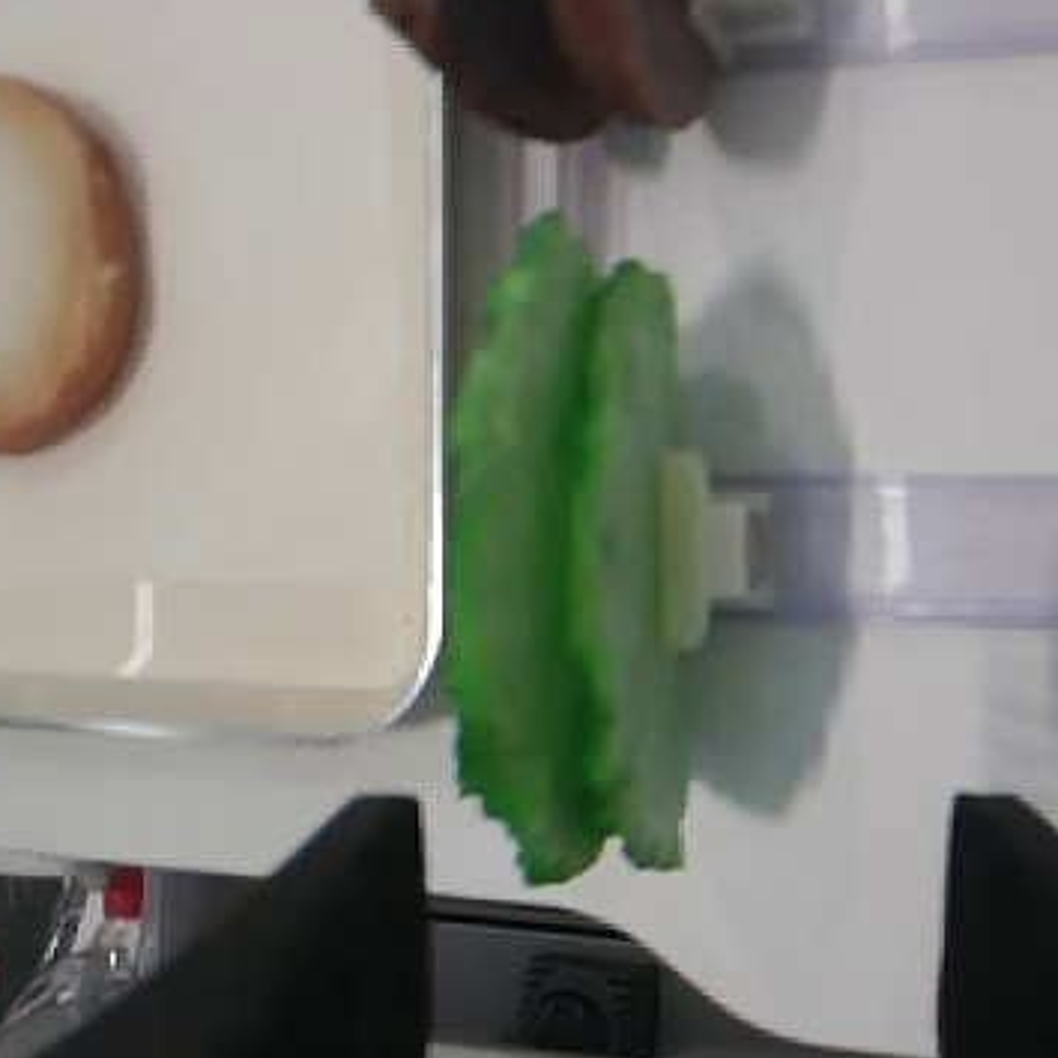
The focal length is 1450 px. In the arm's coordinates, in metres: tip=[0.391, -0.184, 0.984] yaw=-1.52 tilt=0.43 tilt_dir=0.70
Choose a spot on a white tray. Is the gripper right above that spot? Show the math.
White tray: pixel (216, 560)
Going straight down, the gripper lands at: (927, 674)
Gap right in the image: about -0.174 m
Gap up in the image: about 0.022 m
Image right, in the arm's axes = (cos(yaw), sin(yaw)) = (cos(-1.52), sin(-1.52)) = (0.051, -0.999)
Image up, in the arm's axes = (-sin(yaw), cos(yaw)) = (0.999, 0.051)
Move = gap right * image right + gap up * image up = -0.174 * (0.051, -0.999) + 0.022 * (0.999, 0.051) = (0.013, 0.175) m
Goal = tip + move = (0.391, -0.184) + (0.013, 0.175) = (0.404, -0.009) m
Length of the move = sqrt(0.013^2 + 0.175^2) = 0.175 m
Lined up (within 0.02 m)? 0.175 >= 0.02, so no
